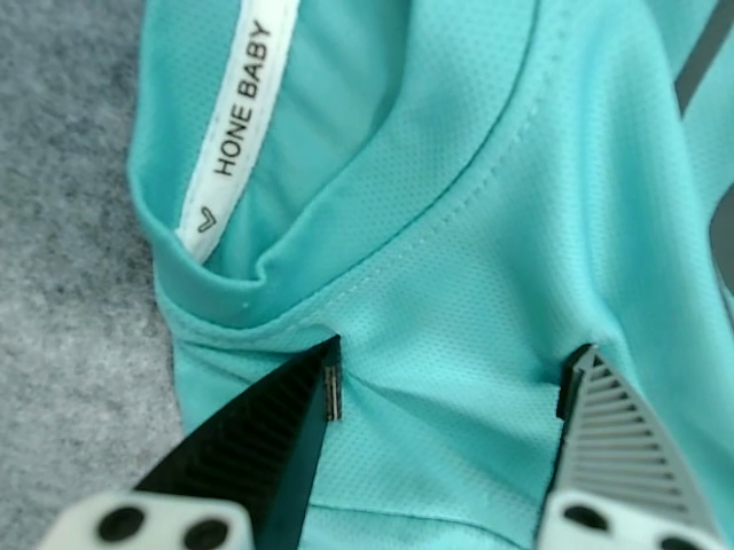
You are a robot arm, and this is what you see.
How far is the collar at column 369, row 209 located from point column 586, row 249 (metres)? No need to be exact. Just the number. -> 0.05
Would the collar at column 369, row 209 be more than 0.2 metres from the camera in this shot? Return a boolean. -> false
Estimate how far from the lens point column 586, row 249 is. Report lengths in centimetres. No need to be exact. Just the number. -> 11
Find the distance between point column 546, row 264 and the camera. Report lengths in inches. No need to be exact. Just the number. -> 4
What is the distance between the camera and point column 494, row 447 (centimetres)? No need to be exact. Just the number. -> 13
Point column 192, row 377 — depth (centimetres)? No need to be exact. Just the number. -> 12
